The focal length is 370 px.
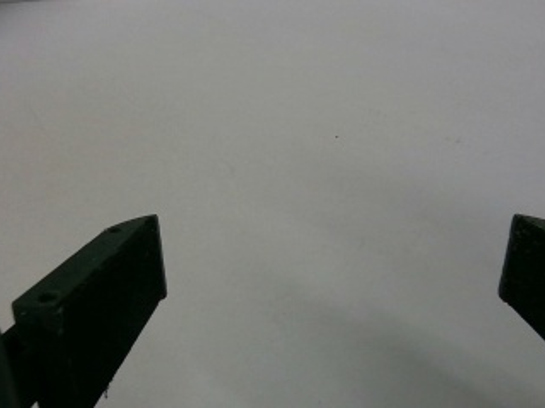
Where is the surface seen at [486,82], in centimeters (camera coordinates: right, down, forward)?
(13.0, -7.4, 21.5)

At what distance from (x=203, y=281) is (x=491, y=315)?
0.366ft

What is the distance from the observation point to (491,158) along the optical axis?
0.176 meters

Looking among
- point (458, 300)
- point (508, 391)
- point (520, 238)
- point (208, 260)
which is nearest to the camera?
point (520, 238)

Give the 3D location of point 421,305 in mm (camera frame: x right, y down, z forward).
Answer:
(56, 38, 136)

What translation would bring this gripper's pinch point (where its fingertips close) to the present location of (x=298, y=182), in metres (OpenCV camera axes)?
(-0.003, -0.017, 0.072)

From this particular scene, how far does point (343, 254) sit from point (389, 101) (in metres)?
0.109

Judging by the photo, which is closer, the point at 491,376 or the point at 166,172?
the point at 491,376

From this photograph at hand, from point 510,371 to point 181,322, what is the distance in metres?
0.118

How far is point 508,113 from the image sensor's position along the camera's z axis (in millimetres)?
195

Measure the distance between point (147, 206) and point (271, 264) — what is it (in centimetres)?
7.2

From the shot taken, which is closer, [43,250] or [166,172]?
[43,250]

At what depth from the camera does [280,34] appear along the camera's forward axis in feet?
0.924

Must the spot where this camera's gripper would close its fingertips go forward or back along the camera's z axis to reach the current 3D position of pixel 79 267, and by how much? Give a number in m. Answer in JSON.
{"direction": "back", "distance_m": 0.042}

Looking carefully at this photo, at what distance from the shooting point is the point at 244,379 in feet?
0.422

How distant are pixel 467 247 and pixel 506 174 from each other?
49mm

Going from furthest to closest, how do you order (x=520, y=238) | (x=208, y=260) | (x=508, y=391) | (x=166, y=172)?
(x=166, y=172)
(x=208, y=260)
(x=508, y=391)
(x=520, y=238)

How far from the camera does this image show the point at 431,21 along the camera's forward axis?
26.9 centimetres

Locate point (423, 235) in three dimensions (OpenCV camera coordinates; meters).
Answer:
(0.065, 0.014, 0.155)

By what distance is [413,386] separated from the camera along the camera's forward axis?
0.119 metres

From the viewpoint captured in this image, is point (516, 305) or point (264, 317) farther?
point (264, 317)

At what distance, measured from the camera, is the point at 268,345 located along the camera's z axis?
0.442ft

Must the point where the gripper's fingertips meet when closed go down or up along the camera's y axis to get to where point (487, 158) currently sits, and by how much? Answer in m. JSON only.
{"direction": "up", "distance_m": 0.029}

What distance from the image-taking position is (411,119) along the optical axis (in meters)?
0.202

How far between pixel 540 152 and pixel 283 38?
190 mm

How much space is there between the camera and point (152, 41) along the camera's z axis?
29.9 cm

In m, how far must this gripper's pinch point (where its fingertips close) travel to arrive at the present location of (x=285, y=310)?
0.048
